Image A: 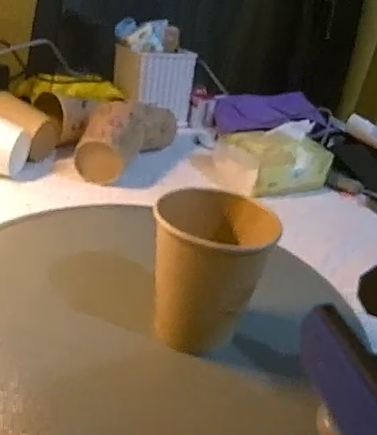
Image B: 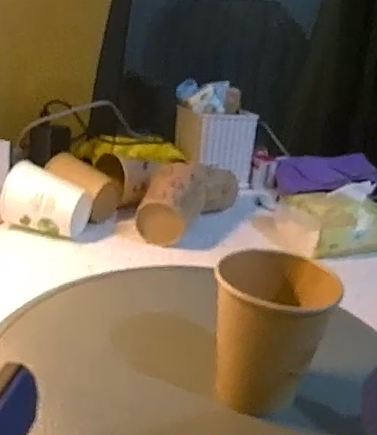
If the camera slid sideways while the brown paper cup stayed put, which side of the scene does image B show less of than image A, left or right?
Right.
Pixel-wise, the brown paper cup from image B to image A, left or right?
Left.
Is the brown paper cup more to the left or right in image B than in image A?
Right.
